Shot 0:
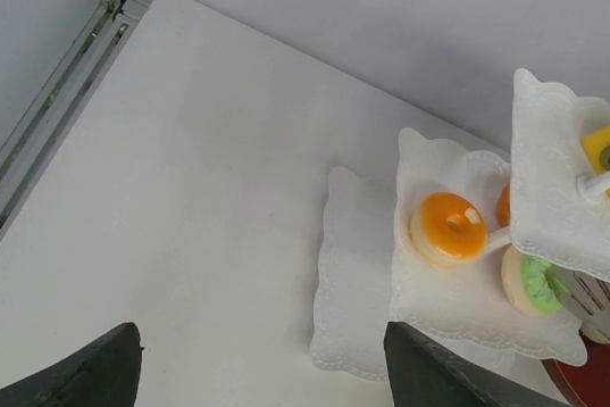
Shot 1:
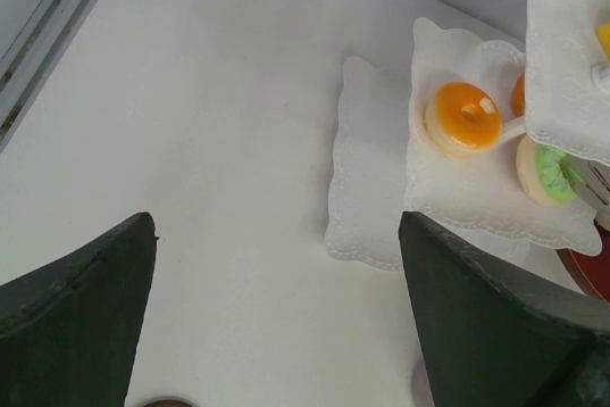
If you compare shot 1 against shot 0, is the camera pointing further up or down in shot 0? up
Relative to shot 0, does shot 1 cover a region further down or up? down
